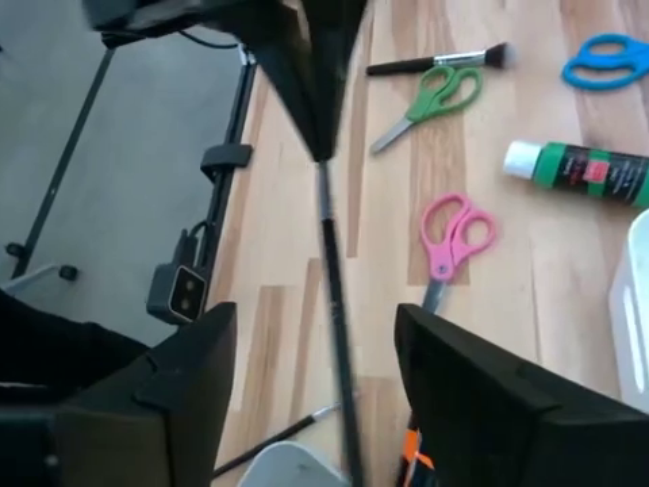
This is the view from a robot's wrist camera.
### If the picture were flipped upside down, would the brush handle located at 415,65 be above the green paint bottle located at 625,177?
no

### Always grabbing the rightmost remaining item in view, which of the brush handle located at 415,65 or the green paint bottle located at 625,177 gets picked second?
the brush handle

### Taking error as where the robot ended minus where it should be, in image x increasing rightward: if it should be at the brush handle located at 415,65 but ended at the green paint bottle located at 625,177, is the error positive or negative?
positive

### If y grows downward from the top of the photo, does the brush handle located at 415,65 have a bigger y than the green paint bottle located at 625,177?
no

